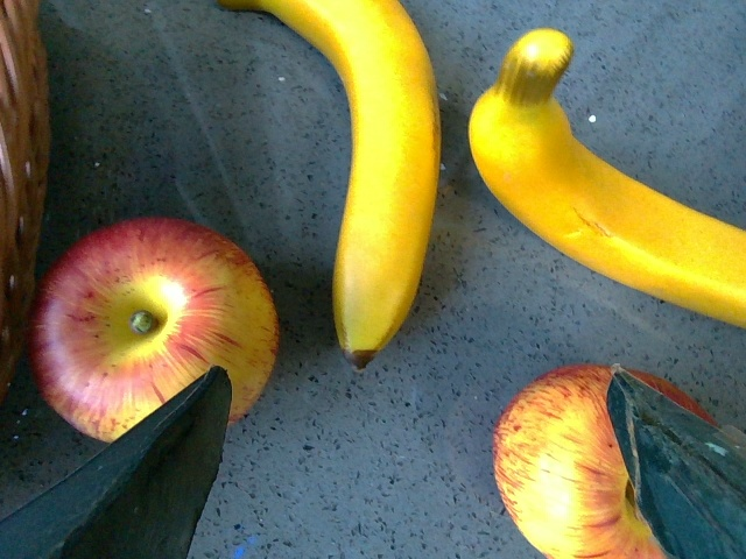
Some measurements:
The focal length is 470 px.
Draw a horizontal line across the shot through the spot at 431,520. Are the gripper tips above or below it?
In the shot, the gripper tips are above the spot at 431,520.
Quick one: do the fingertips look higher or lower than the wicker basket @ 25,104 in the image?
In the image, the fingertips appear lower than the wicker basket @ 25,104.
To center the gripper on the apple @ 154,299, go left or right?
Left.
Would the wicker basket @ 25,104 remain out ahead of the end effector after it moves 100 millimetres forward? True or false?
False
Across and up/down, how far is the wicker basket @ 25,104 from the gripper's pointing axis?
It's 10.9 centimetres left and 4.8 centimetres up.
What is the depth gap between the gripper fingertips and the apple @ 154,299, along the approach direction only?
Around 3.7 centimetres forward.
